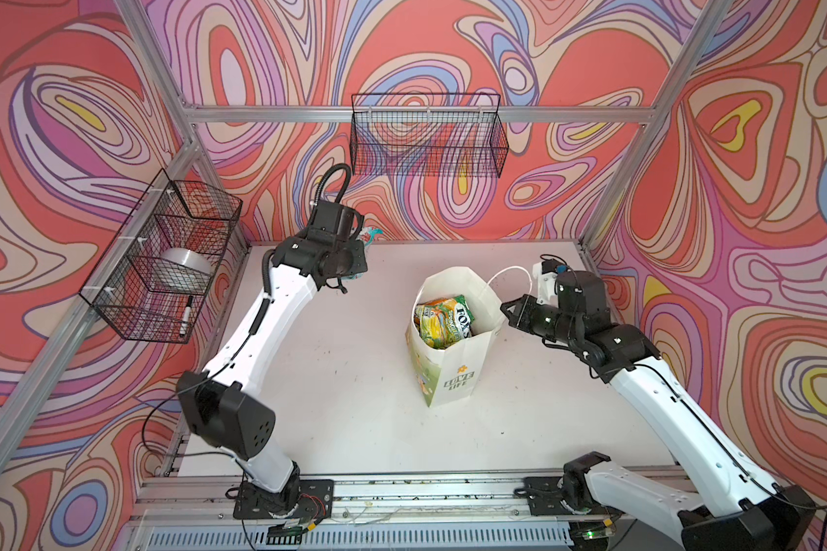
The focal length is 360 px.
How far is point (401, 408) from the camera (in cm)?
87.5
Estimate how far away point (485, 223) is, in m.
1.229
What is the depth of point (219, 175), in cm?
106.0
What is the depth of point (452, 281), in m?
0.829
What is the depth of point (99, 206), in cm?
67.1
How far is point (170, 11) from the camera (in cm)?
76.2
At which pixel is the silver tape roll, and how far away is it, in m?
(188, 260), 0.746 m
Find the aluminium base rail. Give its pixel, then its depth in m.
(171, 511), 0.735 m
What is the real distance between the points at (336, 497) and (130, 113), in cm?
92.0
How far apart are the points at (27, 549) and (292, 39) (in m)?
1.035
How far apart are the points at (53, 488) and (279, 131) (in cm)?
86.8
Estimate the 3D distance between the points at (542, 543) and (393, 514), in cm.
29.7
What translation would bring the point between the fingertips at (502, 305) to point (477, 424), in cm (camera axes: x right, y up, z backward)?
-3.5, -28.9, -8.9
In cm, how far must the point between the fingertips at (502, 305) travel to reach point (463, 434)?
32.4
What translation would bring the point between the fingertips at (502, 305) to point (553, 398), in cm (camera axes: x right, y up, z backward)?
16.7, -24.4, -14.0
